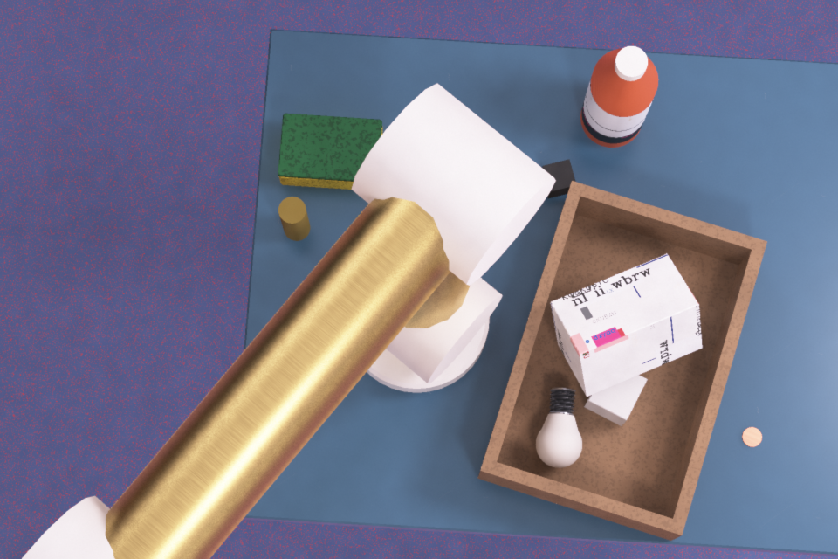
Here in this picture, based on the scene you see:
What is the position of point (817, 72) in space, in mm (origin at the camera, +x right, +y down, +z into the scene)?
(415, -215, 1907)

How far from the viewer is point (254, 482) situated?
1402 mm

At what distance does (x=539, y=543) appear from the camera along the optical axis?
8.970ft

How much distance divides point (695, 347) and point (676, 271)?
0.081 meters

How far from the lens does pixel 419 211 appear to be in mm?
1408

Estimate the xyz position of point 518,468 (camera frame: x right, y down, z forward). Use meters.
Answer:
(0.098, 0.188, 1.818)

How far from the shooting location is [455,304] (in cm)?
163.8

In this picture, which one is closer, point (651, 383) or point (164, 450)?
point (164, 450)

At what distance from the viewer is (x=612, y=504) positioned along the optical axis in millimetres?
1739

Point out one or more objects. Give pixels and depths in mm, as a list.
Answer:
- box (627,324): 1725 mm
- cube (561,177): 1853 mm

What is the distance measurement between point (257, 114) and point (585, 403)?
1.184 meters

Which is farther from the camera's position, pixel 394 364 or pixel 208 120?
pixel 208 120

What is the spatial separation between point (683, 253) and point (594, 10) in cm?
111.8

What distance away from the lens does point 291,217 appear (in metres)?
1.795

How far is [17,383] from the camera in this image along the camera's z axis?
109.52 inches

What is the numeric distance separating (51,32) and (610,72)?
1.396 m

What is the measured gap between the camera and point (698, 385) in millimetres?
1836
